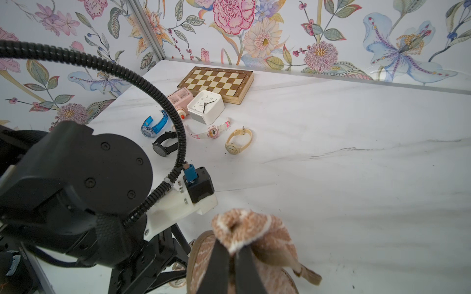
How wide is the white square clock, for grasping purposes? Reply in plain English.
0.094 m wide.
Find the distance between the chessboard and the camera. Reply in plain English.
Roughly 0.525 m.
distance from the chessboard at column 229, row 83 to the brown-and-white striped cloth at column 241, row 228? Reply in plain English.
Around 0.494 m, point to point.
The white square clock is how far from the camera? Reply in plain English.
About 0.479 m from the camera.
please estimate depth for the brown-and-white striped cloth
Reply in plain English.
0.078 m, roughly.
